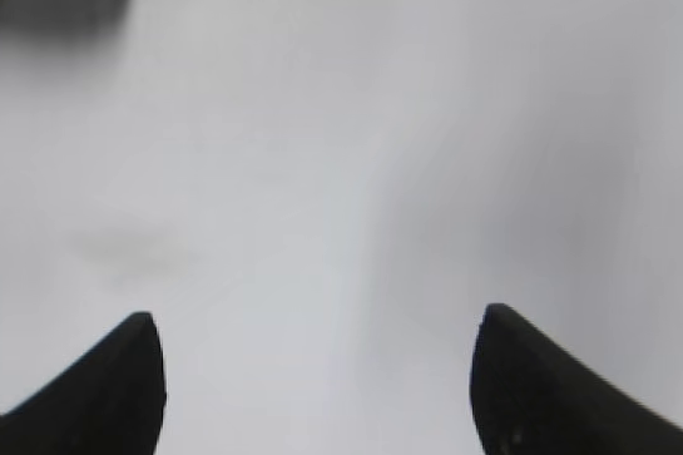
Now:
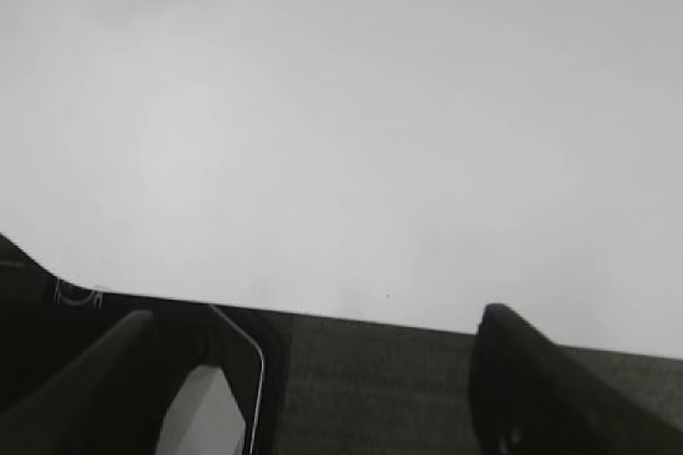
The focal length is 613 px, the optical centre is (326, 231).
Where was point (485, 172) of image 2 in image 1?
[451, 402]
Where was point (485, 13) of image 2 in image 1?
[463, 256]
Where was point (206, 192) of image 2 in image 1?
[200, 404]
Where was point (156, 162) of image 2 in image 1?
hidden
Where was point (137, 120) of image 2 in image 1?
hidden
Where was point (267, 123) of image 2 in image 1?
[253, 347]
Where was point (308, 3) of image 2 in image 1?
[290, 233]
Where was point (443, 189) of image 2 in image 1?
[411, 415]
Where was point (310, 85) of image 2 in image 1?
[292, 314]
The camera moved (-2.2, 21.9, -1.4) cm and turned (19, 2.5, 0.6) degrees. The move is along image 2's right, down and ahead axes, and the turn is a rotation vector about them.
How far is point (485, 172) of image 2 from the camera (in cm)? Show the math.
Same point in image 1: (451, 402)
Lens distortion: small
Without the rotation = (451, 402) rotated by (-19, -2.5, -0.6) degrees = (445, 649)
Disparity in y = 649 - 172 = 477 px
Pixels from centre = 649 - 231 = 418 px
Depth = (focal length * move down - pixels from centre * move ahead) / disparity = (613 * 21.9 - 418 * (-1.4)) / 477 = (13424.7 - (-585.2)) / 477 = 14009.9 / 477 = 29.4 cm
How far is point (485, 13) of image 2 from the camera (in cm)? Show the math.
Same point in image 1: (463, 256)
Lens distortion: small
Without the rotation = (463, 256) rotated by (-19, -2.5, -0.6) degrees = (445, 468)
Disparity in y = 468 - 13 = 455 px
Pixels from centre = 468 - 231 = 237 px
Depth = (focal length * move down - pixels from centre * move ahead) / disparity = (613 * 21.9 - 237 * (-1.4)) / 455 = (13424.7 - (-331.8)) / 455 = 13756.5 / 455 = 30.2 cm
